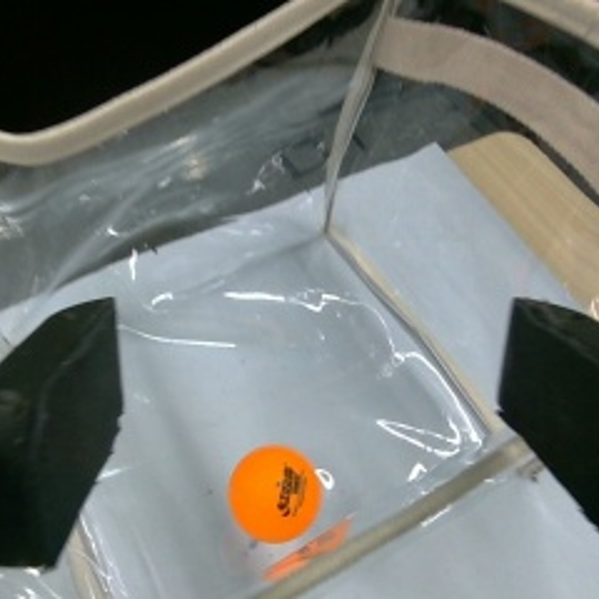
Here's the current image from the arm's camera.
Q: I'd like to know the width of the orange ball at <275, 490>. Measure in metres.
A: 0.050 m
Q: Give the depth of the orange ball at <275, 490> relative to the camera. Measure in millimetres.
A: 302 mm
